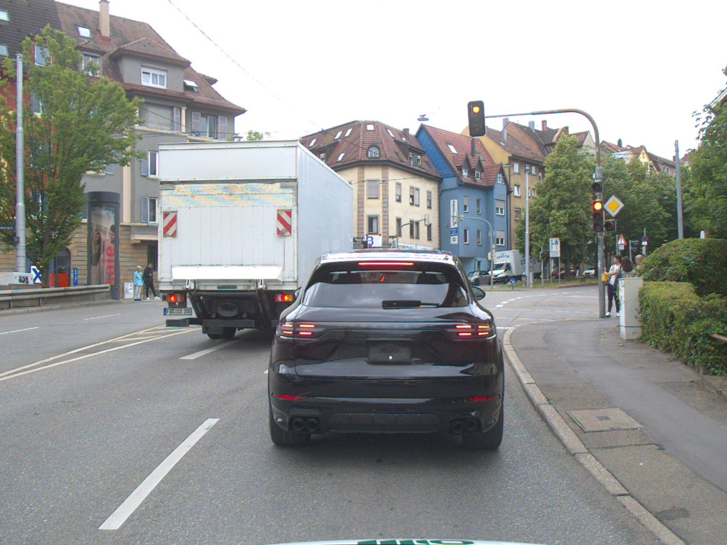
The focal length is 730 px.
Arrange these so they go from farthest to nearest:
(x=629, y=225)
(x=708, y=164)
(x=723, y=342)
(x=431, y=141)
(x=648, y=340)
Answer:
(x=431, y=141) > (x=629, y=225) > (x=708, y=164) > (x=648, y=340) > (x=723, y=342)

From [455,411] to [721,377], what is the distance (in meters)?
4.23

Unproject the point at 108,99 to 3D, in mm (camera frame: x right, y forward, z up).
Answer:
(-9800, 28390, 6363)

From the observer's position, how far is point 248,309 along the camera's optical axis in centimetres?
1303

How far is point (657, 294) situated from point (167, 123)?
4912cm

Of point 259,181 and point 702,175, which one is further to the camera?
point 702,175

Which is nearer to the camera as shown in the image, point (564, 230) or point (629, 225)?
point (564, 230)

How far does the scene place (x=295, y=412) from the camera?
5564 millimetres

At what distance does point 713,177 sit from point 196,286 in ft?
39.8

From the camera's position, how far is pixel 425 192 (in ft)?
250

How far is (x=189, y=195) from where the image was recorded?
12934 mm

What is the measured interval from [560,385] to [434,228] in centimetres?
6953

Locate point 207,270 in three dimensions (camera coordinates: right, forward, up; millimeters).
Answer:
(-2714, 12835, 39)

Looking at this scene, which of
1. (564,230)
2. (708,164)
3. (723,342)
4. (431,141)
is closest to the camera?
(723,342)

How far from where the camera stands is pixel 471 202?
261ft

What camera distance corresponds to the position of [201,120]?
56727mm

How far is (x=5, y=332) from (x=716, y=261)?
16.3 meters

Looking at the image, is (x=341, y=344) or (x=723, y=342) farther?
(x=723, y=342)

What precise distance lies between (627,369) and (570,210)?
5601 cm

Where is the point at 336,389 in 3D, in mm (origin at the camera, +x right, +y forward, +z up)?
(-210, 5672, -861)

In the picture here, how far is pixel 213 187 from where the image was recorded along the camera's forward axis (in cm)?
1287

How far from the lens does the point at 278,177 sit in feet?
41.8

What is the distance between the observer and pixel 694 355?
9.27 meters
